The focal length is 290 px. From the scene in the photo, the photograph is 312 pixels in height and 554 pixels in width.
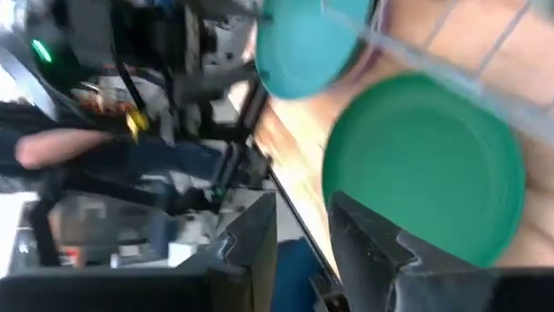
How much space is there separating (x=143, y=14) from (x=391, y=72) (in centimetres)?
31.4

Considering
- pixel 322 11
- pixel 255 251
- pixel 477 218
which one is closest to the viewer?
pixel 255 251

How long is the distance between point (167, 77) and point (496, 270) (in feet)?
0.851

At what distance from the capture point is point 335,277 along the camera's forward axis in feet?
1.558

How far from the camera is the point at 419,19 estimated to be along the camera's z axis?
372 millimetres

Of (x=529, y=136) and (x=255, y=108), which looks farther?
(x=255, y=108)

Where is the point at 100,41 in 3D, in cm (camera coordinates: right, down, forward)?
(-12.8, -8.3, 20.9)

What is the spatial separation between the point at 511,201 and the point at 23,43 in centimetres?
44.5

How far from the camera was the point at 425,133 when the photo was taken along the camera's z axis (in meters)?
0.354

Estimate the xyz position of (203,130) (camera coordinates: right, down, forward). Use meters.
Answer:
(-0.074, -0.026, 0.294)

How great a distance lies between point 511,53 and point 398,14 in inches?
6.10

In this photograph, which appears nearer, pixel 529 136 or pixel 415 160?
pixel 529 136

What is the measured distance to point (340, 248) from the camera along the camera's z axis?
0.301 feet

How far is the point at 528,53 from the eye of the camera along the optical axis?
11.00 inches

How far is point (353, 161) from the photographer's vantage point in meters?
0.431

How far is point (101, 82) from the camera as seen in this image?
26.3cm

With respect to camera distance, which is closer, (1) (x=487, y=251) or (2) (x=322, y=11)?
(1) (x=487, y=251)

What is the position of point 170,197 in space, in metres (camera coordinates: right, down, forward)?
(-0.277, 0.107, 0.763)

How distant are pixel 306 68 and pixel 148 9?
11.10 inches

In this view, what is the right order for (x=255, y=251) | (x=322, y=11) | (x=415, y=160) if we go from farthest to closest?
(x=322, y=11)
(x=415, y=160)
(x=255, y=251)

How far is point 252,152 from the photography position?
0.710m

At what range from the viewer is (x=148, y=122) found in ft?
0.887

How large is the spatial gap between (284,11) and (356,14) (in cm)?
15.8
